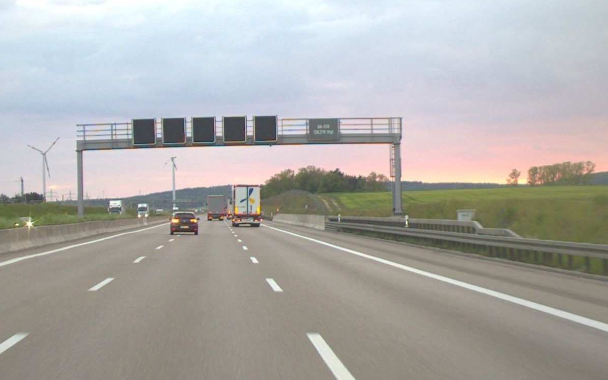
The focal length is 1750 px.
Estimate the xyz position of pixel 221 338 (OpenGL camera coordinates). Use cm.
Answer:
(-94, -169, -2004)

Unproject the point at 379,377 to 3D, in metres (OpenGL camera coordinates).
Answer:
(0.68, -1.69, -15.93)

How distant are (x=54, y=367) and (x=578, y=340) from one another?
6.82 m

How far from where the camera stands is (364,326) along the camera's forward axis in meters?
22.7

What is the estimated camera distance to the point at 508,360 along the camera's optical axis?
17889 millimetres

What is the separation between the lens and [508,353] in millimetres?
18727

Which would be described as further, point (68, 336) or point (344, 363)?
point (68, 336)

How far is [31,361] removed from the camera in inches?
673

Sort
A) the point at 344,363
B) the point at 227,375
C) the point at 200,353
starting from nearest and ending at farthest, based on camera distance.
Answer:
the point at 227,375
the point at 344,363
the point at 200,353

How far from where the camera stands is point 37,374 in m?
15.9

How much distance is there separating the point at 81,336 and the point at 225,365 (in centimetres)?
406

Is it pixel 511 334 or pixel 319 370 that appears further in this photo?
pixel 511 334

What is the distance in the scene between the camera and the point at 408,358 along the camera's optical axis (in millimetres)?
17976

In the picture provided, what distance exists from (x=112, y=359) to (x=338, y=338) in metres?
3.97

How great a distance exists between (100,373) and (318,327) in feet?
21.2

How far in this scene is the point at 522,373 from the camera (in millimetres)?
16410

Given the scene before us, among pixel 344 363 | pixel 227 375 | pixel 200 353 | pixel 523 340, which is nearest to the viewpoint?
pixel 227 375

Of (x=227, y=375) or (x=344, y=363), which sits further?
(x=344, y=363)

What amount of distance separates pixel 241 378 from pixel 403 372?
5.64 feet

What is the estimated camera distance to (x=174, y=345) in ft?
62.4

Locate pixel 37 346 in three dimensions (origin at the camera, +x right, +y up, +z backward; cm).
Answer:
(-287, -168, -1873)

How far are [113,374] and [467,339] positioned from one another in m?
5.75

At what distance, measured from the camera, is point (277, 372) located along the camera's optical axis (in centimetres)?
1623
